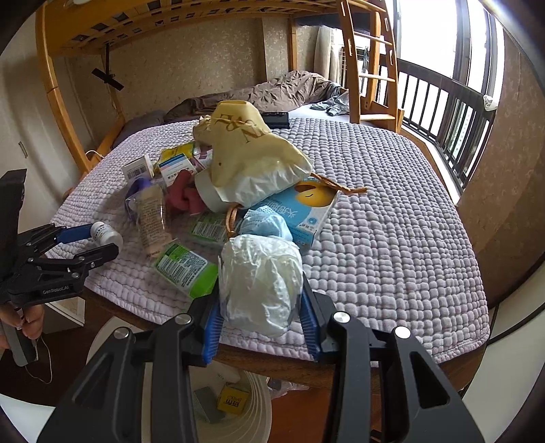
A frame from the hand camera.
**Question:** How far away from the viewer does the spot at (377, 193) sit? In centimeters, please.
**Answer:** 23.9 cm from the camera.

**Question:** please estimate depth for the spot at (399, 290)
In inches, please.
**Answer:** Somewhere near 6.2 in.

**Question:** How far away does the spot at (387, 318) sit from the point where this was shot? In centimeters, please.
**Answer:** It's 14.3 cm away.

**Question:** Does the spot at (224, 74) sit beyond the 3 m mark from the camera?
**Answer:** no

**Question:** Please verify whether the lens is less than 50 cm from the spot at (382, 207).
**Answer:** yes

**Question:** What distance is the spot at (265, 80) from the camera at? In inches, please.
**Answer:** Depth: 80.0 in.

